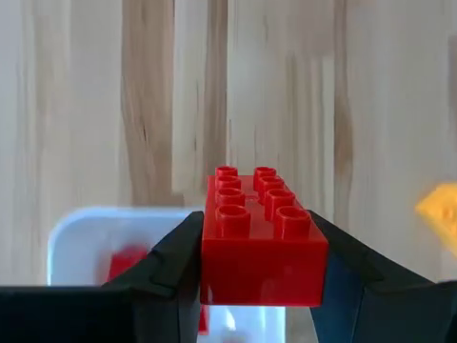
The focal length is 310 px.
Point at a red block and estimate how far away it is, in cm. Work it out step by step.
Pixel: (264, 252)
Edges: (202, 234), (323, 237)
Span in the image = sqrt((323 - 202)**2 + (237 - 234)**2) = 121 px
Real span ~ 3.2 cm
Depth = focal length * real span / span in the image = 310 * 3.2 / 121 = 8.2 cm
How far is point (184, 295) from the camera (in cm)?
6.5
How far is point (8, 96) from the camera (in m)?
0.26
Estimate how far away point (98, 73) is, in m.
0.26
